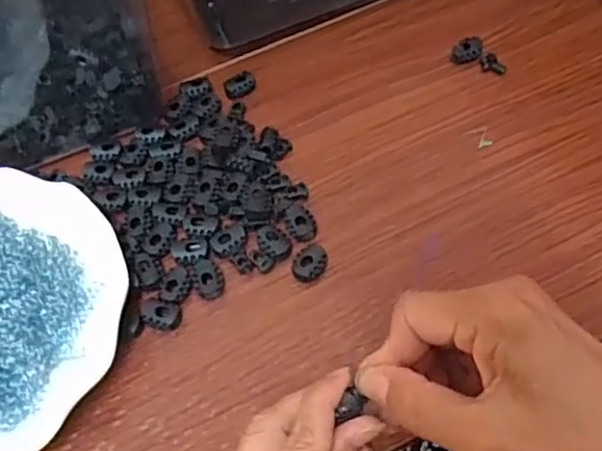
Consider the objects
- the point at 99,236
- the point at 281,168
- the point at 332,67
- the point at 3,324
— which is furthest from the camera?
the point at 332,67

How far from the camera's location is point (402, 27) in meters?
0.47

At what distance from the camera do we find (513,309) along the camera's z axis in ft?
0.80

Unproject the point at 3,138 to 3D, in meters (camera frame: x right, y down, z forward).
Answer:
(-0.200, -0.059, 0.418)

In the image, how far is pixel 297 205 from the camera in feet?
1.26

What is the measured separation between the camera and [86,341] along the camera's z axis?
0.34m

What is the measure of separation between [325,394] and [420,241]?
131mm

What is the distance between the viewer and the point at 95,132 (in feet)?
1.37

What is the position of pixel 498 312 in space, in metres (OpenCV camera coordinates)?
(0.075, 0.033, 0.245)

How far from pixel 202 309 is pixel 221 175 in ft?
0.29

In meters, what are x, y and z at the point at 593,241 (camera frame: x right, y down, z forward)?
(0.165, 0.009, 0.368)

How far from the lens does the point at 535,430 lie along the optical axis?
23.2 cm

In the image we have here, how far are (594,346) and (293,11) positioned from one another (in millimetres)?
309

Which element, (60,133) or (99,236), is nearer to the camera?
(99,236)

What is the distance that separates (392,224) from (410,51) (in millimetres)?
145

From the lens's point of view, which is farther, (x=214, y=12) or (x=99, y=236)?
(x=214, y=12)

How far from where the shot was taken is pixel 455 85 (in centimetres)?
43.3

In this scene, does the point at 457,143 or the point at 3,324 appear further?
the point at 457,143

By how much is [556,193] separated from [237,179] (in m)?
0.19

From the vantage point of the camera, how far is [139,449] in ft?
1.05

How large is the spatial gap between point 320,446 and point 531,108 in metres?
0.27

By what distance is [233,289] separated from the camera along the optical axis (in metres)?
0.36

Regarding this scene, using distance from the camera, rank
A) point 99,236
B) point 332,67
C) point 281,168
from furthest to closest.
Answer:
1. point 332,67
2. point 281,168
3. point 99,236
